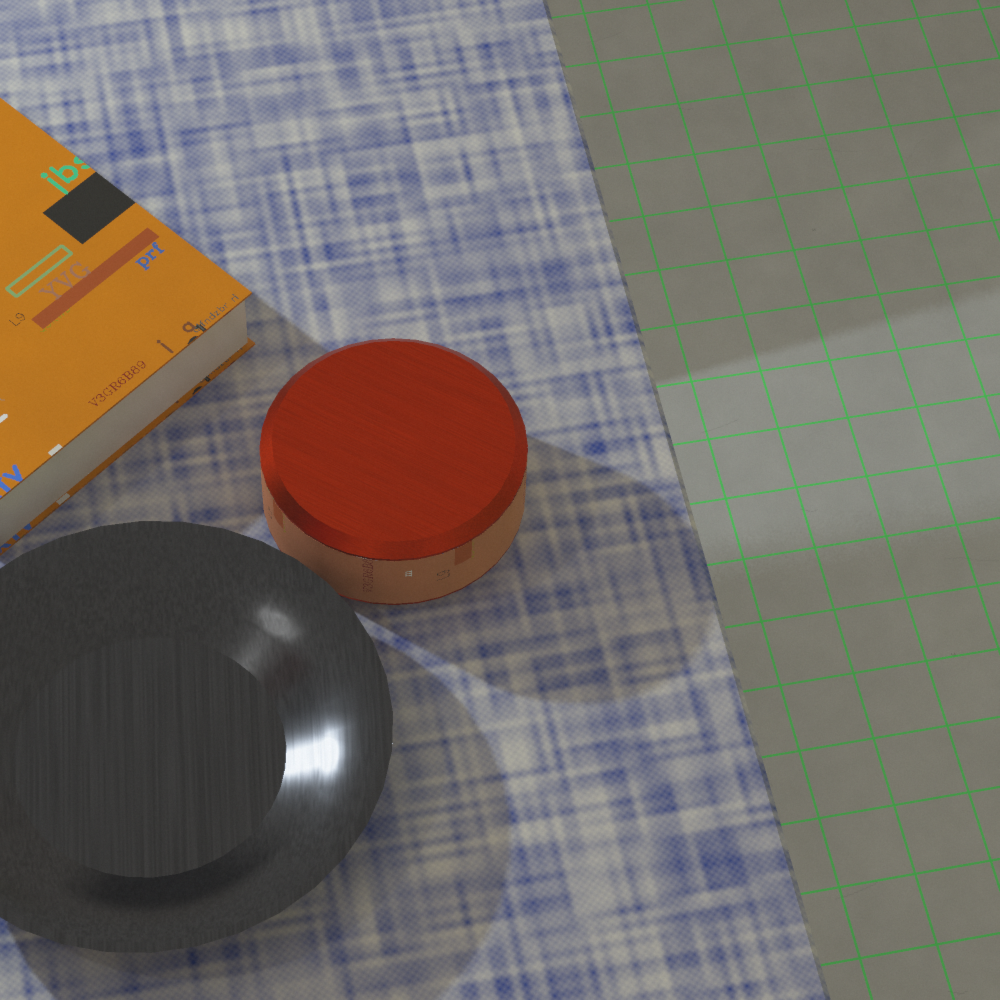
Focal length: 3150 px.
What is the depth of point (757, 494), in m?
2.09
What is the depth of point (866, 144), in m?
2.26
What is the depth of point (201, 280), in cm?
103.4
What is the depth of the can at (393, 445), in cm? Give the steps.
Real size ≈ 8.8 cm
Endpoints: (393, 338), (393, 604)
Size in the image = 604 - 338 = 266 px
Depth = focal length · real size / size in the image = 3150 · 8.8 / 266 = 104.2 cm
